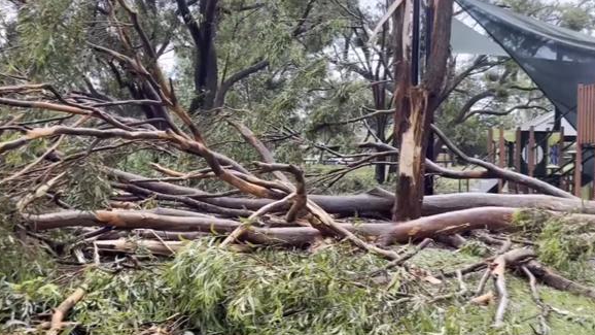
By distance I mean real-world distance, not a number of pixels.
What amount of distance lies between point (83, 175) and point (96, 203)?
0.14m

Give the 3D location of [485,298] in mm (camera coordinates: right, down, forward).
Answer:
(812, 565, 2559)

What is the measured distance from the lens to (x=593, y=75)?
6629mm

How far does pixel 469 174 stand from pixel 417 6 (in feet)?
4.74

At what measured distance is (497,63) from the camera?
1265 centimetres

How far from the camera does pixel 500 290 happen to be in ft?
8.60

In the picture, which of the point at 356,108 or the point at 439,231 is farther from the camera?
the point at 356,108

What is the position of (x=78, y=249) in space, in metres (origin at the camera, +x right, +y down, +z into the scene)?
(-1.13, 0.43, 3.05)

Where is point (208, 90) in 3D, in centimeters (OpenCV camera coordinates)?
(-116, -101, 773)

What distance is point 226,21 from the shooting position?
841 centimetres

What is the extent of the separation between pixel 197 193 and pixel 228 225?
31.5 inches

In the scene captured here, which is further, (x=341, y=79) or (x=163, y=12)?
(x=163, y=12)

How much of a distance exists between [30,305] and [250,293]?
823 millimetres

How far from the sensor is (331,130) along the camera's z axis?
5535 millimetres

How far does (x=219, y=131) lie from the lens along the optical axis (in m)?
4.99

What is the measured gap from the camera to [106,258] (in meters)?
3.09

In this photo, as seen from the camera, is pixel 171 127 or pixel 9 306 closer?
pixel 9 306

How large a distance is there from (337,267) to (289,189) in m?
1.14

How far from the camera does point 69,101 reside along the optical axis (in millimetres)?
3339

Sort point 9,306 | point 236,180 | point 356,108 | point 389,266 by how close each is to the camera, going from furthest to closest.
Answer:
point 356,108 → point 236,180 → point 389,266 → point 9,306

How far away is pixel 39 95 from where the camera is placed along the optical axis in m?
3.53

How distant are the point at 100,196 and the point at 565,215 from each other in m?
2.64

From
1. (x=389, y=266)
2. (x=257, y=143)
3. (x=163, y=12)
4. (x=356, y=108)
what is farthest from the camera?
(x=163, y=12)
